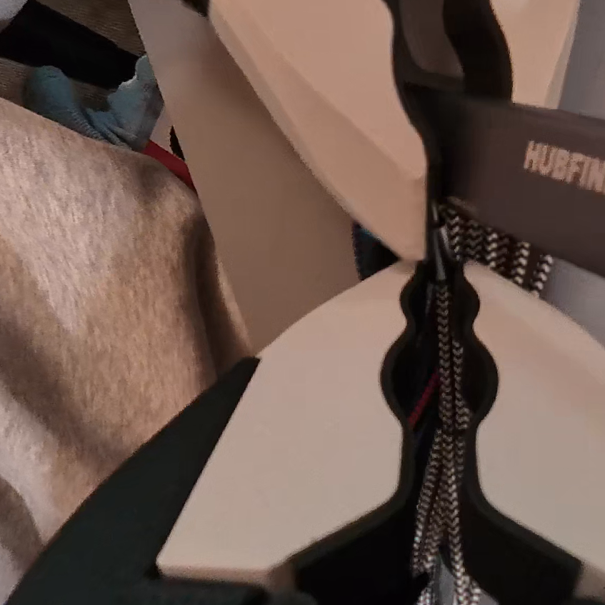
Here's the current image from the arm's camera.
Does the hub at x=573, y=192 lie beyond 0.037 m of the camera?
yep

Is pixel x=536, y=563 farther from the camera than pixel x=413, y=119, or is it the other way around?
pixel x=413, y=119

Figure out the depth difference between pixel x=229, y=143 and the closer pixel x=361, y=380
0.124 m

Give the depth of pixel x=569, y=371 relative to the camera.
0.087 m

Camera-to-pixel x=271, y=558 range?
0.068 m

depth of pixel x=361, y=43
0.093 m

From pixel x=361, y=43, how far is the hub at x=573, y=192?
0.043 m

